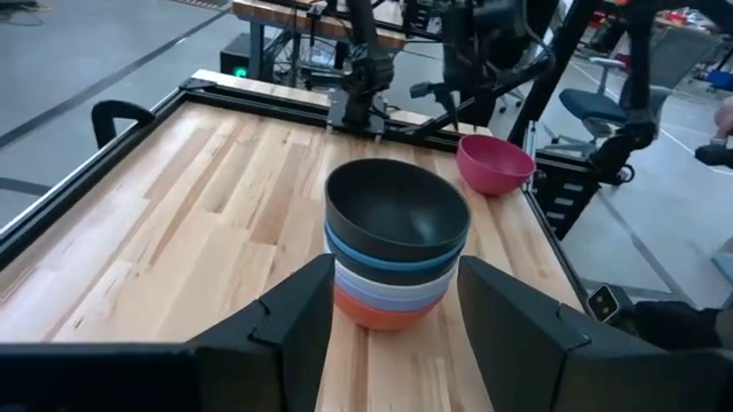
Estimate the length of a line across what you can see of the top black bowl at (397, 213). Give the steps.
Physical size: about 14.9 cm
Edges: (326, 210), (469, 210)
Size in pixels = 469 - 326 = 143 px
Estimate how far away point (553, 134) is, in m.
3.60
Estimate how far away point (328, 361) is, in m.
0.40
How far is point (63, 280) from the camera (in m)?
0.41
